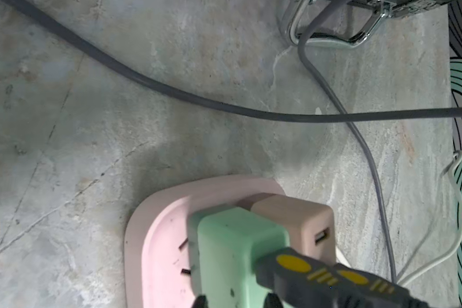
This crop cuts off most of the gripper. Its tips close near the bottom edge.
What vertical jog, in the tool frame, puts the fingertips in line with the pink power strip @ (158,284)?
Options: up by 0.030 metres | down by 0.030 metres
down by 0.030 metres
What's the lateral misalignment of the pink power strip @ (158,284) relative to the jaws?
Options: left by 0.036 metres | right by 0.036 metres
left by 0.036 metres
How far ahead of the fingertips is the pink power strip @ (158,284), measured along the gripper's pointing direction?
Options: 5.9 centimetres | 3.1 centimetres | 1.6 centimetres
3.1 centimetres
